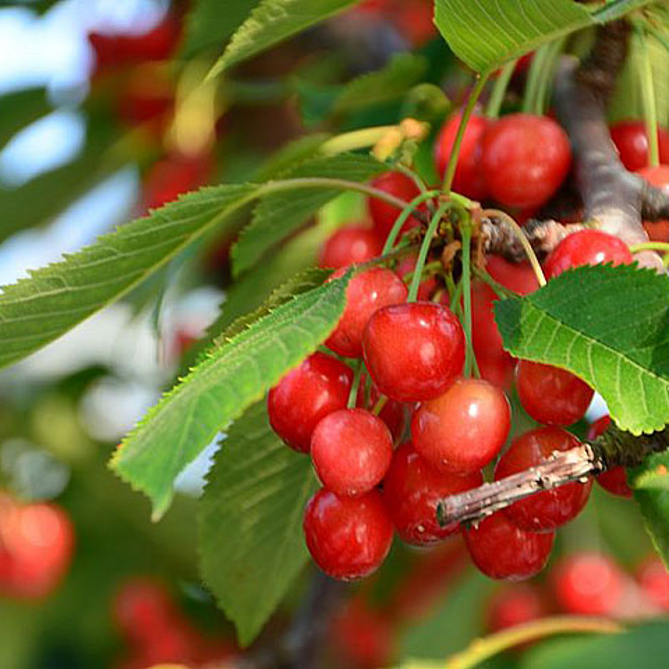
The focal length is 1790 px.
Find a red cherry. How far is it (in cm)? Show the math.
Location: (308, 397)
Edges: (278, 434), (337, 360)
Span in pixels = √((337 - 278)² + (434 - 360)²) = 95 px
Physical span ≈ 1.9 cm
Distance from the camera = focal length × physical span / span in pixels = 1790 × 1.9 / 95 = 35.8 cm
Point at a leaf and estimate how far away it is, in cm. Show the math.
Location: (223, 389)
Edges: (126, 478), (349, 275)
Span in pixels = √((349 - 126)² + (478 - 275)²) = 302 px
Physical span ≈ 5.3 cm
Distance from the camera = focal length × physical span / span in pixels = 1790 × 5.3 / 302 = 31.4 cm
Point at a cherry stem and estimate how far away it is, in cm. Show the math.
Location: (460, 133)
Edges: (442, 193), (482, 74)
Span in pixels = √((482 - 442)² + (193 - 74)²) = 126 px
Physical span ≈ 2.7 cm
Distance from the camera = focal length × physical span / span in pixels = 1790 × 2.7 / 126 = 38.4 cm
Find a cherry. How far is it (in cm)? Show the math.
Location: (421, 495)
Edges: (410, 442), (428, 544)
Span in pixels = √((428 - 410)² + (544 - 442)²) = 104 px
Physical span ≈ 2.1 cm
Distance from the camera = focal length × physical span / span in pixels = 1790 × 2.1 / 104 = 36.1 cm
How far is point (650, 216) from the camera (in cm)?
40.7
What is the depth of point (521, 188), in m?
0.420
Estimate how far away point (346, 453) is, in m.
0.352
